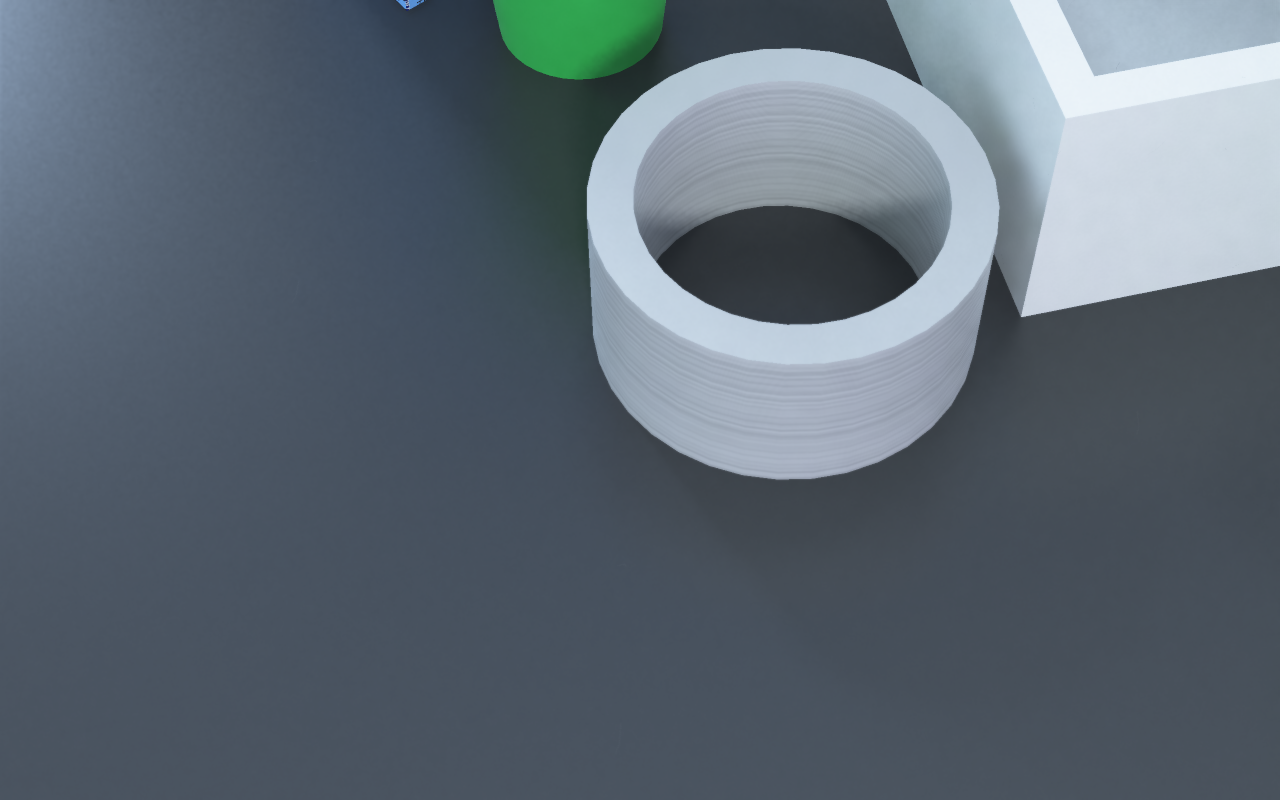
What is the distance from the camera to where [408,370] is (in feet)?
1.753

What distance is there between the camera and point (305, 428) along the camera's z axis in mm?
525

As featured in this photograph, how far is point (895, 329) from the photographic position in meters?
0.480

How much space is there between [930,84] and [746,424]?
0.447 ft

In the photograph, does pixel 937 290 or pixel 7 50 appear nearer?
pixel 937 290

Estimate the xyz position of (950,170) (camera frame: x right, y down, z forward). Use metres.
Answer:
(0.075, -0.055, 0.507)

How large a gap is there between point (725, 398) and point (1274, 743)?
146 millimetres

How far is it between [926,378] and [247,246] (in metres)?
0.185

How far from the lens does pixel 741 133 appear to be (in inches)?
21.19

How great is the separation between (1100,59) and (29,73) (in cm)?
30.1

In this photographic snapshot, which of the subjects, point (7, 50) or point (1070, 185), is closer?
point (1070, 185)

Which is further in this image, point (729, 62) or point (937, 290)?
point (729, 62)

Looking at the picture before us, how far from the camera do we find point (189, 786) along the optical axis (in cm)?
47.0

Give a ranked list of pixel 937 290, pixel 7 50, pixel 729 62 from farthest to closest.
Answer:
1. pixel 7 50
2. pixel 729 62
3. pixel 937 290

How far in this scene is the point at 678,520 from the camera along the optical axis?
1.667 ft

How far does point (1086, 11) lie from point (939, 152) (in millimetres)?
116

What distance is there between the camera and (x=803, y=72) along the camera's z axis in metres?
0.526

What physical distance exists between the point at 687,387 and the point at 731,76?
84 mm

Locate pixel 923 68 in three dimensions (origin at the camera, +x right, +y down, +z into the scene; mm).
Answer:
(79, -92, 584)

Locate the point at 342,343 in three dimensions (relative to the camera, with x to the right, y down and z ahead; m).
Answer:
(-0.076, -0.014, 0.540)

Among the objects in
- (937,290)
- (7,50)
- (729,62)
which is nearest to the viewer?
(937,290)

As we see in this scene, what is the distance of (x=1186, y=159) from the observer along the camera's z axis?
50.3cm

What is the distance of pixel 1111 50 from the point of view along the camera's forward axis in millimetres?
591
